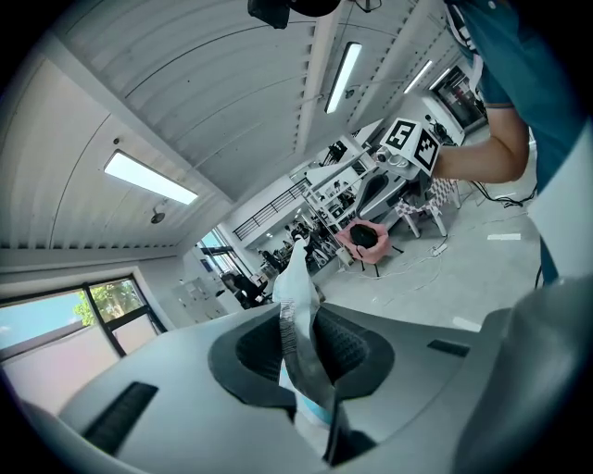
> What's the distance from my viewpoint to the spot at x=399, y=224?
441 cm.
> Please verify whether the lens is less than 400 cm from the spot at x=375, y=127. Reply YES or NO.
NO.
> Depth-wise, how much farther is the spot at x=210, y=273 than the spot at x=418, y=290?
393 cm.
> Which of these two is further from the camera: the spot at x=220, y=198, the spot at x=283, y=211?
The spot at x=283, y=211.
